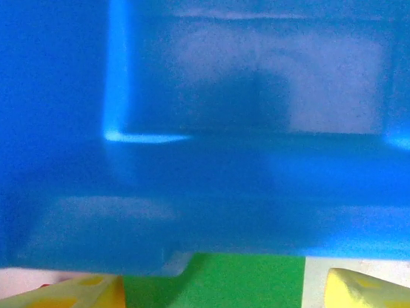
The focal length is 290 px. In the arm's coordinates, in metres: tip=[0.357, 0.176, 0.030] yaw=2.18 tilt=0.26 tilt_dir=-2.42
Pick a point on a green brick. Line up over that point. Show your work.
Green brick: at (227, 285)
Spot straight below the gripper: (230, 281)
Error right in the picture ≈ 0.000 m
Error up in the picture ≈ 0.010 m
Picture right, in the arm's axes = (cos(yaw), sin(yaw)) = (cos(2.18), sin(2.18)) = (-0.572, 0.820)
Picture up, in the arm's axes = (-sin(yaw), cos(yaw)) = (-0.820, -0.572)
Move = error right * picture right + error up * picture up = 0.000 * (-0.572, 0.820) + 0.010 * (-0.820, -0.572) = (-0.008, -0.006) m
New position = tip + move = (0.357, 0.176) + (-0.008, -0.006) = (0.349, 0.170) m
Length of the move = sqrt((-0.008)^2 + (-0.006)^2) = 0.010 m
Lined up already (within 0.02 m)? 0.010 < 0.02, so yes
